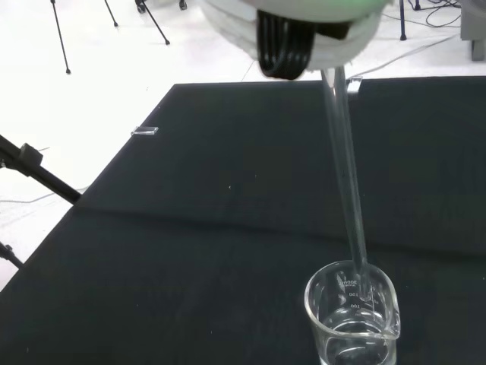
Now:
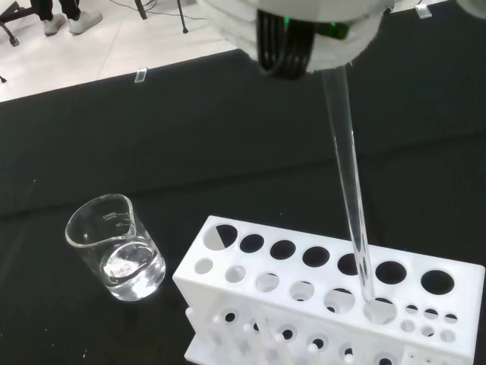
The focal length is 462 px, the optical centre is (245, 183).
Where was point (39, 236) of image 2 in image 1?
[235, 260]
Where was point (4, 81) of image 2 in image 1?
[167, 43]
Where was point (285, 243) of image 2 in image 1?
out of view
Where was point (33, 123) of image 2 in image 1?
[230, 117]
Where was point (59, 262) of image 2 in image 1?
[258, 302]
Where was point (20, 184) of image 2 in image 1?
[214, 186]
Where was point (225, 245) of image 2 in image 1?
out of view
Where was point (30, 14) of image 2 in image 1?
out of view
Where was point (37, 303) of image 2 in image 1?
[232, 349]
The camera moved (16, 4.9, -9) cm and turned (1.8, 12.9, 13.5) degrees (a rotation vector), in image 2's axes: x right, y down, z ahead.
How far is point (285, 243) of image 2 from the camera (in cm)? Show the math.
Same point in image 1: out of view, so can't triangulate
Depth by eye ≈ 39.4 cm
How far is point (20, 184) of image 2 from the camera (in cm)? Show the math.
Same point in image 1: (214, 186)
Lens distortion: small
Corrected for the turn = (214, 186) rotated by (-1.8, -12.9, -13.5) degrees = (110, 221)
Shift in x = 110 - 20 = 90 px
Pixels from centre = 110 - 245 = -135 px
Depth = (focal length * move right - pixels from centre * move ahead) / shift = (462 * 16 - (-135) * (-9)) / 90 = (7392 - 1215) / 90 = 6177 / 90 = 68.6 cm
